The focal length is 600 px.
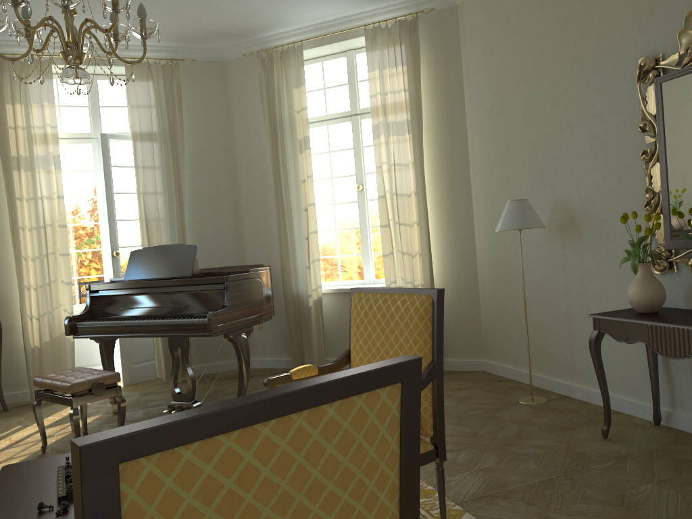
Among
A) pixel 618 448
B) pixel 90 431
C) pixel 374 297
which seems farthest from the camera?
pixel 90 431

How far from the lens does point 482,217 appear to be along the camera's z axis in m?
5.59

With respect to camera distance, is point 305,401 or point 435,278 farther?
point 435,278

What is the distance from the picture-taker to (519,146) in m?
5.00

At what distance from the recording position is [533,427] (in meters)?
4.01

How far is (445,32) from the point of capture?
573 centimetres

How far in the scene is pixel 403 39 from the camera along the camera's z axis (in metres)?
5.70

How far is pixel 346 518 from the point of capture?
3.73 ft

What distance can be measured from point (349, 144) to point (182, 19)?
208 cm

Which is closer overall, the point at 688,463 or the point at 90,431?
the point at 688,463

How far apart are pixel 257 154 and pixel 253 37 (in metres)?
1.23

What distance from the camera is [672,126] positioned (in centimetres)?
357

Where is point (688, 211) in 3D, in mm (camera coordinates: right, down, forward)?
(2011, -279, 3515)

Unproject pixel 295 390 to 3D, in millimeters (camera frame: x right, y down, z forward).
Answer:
(-86, 223, 1022)

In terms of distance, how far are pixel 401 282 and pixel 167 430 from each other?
5.16 m

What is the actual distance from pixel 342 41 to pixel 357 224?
1.90 metres

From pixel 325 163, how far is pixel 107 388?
3455 mm

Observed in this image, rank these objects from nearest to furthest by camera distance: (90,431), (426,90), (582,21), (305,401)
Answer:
(305,401), (582,21), (90,431), (426,90)

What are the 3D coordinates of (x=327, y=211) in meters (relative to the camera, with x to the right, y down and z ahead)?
(-0.21, -0.54, 6.70)

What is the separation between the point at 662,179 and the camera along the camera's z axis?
12.0ft

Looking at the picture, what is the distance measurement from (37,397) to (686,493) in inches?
161

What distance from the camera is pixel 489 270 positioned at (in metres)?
5.55

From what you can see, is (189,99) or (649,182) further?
(189,99)
